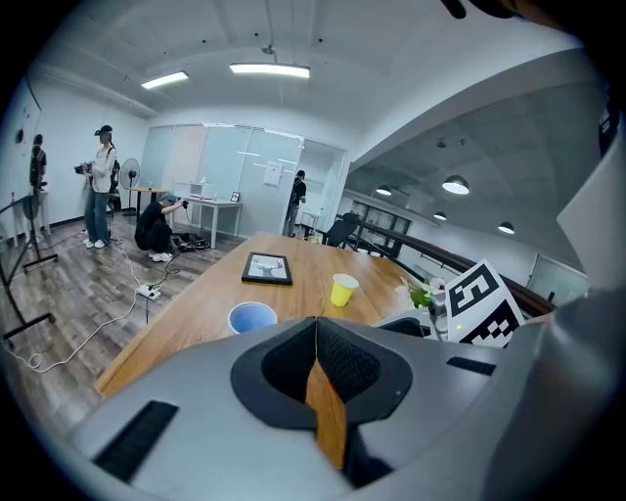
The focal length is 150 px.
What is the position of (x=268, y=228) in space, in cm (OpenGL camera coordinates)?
(-98.6, 42.1, -314.6)

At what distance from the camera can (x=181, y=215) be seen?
2825 mm

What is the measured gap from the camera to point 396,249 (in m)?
1.238

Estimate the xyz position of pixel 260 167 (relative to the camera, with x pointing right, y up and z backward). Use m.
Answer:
(-1.104, 1.673, -2.779)

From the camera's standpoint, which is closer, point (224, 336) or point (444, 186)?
point (224, 336)

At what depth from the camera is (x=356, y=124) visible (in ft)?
8.563

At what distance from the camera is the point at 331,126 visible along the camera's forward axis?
261.7 centimetres

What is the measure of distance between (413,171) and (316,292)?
508.4 cm

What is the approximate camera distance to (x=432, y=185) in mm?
3637

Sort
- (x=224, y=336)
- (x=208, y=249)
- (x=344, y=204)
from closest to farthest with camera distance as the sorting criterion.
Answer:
(x=224, y=336) → (x=208, y=249) → (x=344, y=204)

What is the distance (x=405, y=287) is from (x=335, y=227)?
1991 mm

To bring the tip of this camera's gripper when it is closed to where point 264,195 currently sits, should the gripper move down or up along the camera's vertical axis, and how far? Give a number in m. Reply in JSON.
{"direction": "up", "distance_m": 1.165}

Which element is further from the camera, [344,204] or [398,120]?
[344,204]

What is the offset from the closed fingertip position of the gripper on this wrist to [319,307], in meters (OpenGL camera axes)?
(0.008, -0.111, -0.277)

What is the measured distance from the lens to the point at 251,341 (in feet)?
0.223

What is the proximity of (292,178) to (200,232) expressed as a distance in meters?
2.294

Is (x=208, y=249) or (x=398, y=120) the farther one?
(x=208, y=249)

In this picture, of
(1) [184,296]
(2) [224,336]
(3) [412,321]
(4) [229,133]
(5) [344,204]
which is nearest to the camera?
(3) [412,321]

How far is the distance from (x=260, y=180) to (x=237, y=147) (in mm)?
931

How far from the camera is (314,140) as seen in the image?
2.705 metres

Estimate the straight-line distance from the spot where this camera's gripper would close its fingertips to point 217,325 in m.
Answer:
0.260

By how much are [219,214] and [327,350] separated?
3.603 metres

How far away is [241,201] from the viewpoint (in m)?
2.916

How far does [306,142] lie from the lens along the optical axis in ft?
9.227

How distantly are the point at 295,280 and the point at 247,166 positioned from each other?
317.4 cm

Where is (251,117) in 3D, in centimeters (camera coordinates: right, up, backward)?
(-131.4, 277.4, -241.5)

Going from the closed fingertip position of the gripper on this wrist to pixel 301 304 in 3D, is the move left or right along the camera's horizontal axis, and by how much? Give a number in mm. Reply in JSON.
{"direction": "left", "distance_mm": 40}
